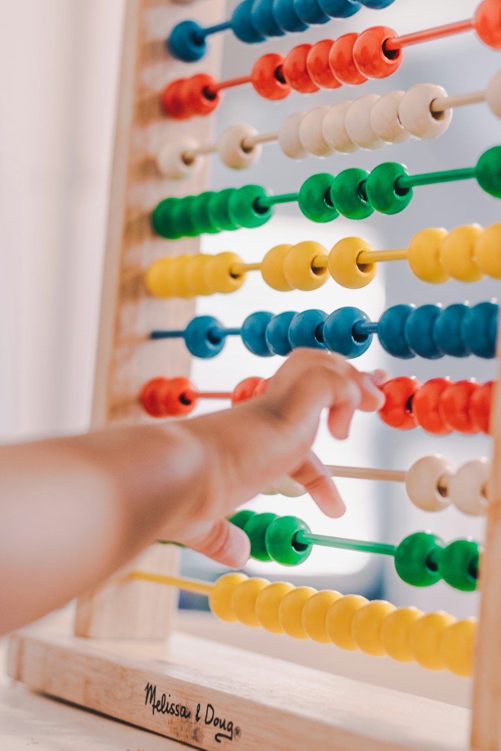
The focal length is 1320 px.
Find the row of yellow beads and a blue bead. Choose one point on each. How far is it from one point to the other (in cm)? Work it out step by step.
Row of yellow beads: at (346, 621), depth ≈ 50.1 cm
Blue bead: at (395, 331), depth ≈ 49.3 cm
Offset across the image ≈ 11.1 cm
Depth offset = 50.1 - 49.3 = 0.8 cm
Straight-line distance = sqrt(offset across the image^2 + depth offset^2) = sqrt(11.1^2 + 0.8^2) = 11.1 cm
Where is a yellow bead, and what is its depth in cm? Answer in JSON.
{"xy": [343, 620], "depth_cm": 50.2}
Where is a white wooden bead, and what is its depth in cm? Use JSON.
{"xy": [429, 483], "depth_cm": 48.0}
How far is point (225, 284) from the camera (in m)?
0.57
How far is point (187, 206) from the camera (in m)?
0.59
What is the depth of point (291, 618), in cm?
52.1
